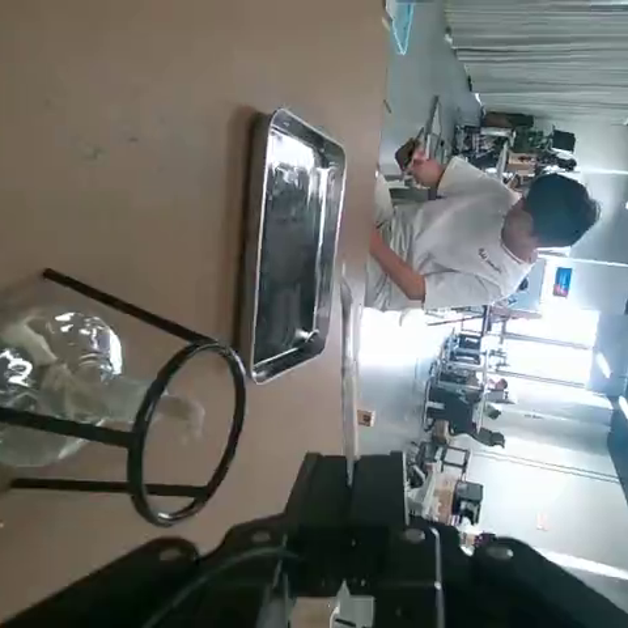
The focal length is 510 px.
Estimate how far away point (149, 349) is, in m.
0.366
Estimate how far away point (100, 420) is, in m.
0.222
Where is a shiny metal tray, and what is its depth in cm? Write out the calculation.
Position in the image: (296, 189)
Opposite edges: (278, 375), (301, 121)
Span in the image = √((301 − 278)² + (375 − 121)²) = 255 px
Actual span ≈ 26.6 cm
Depth = focal length × actual span / span in the image = 510 × 26.6 / 255 = 53.2 cm
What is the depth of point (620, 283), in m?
5.681
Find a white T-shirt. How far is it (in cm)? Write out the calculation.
Position in the image: (448, 236)
Opposite edges: (444, 173), (448, 307)
Span in the image = √((448 − 444)² + (307 − 173)²) = 134 px
Actual span ≈ 45.5 cm
Depth = focal length × actual span / span in the image = 510 × 45.5 / 134 = 173.2 cm
